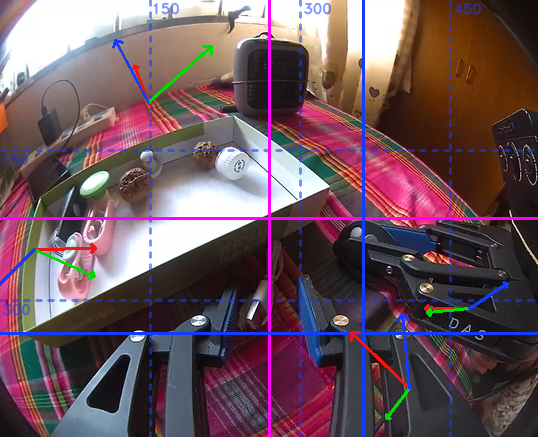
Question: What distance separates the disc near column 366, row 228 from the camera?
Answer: 5.5 inches.

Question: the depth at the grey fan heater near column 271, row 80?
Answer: 9.8 inches.

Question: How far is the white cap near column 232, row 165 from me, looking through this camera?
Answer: 6.8 inches.

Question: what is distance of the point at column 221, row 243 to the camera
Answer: 4.3 inches.

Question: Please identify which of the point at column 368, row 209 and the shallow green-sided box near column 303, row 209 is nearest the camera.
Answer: The shallow green-sided box near column 303, row 209.

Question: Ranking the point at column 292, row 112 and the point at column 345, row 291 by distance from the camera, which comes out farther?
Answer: The point at column 292, row 112.

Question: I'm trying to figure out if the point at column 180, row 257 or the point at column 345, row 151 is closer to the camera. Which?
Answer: The point at column 180, row 257.

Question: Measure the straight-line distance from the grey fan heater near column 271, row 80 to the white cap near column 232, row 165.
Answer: 7.1 inches.

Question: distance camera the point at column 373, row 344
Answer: 2.6 inches.

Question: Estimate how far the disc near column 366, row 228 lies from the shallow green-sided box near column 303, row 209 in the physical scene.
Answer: 1.9 inches.

